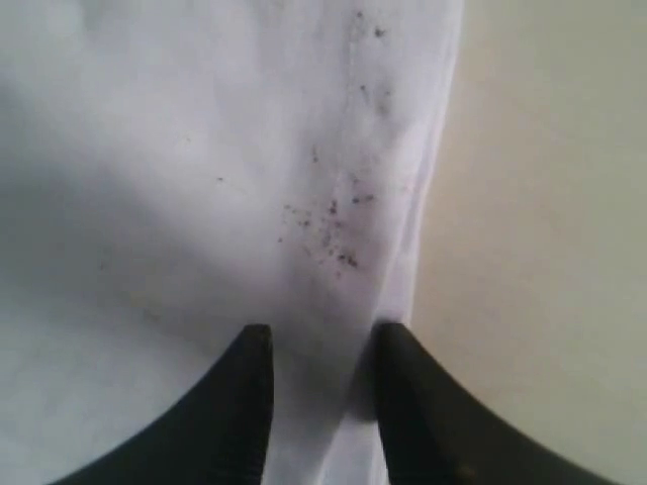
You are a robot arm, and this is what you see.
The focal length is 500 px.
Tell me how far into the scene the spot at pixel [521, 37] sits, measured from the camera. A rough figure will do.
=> 0.11 metres or so.
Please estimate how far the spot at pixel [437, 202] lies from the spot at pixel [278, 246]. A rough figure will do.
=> Around 0.04 metres.
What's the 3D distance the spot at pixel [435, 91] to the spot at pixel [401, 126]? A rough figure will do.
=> Just about 0.01 metres.
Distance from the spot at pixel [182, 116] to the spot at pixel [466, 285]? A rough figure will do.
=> 0.08 metres or so.
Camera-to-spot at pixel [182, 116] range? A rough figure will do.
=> Somewhere near 0.13 metres.
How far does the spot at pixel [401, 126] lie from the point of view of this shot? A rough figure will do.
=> 0.11 metres or so.
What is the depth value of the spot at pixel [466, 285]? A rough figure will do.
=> I'd estimate 0.12 metres.
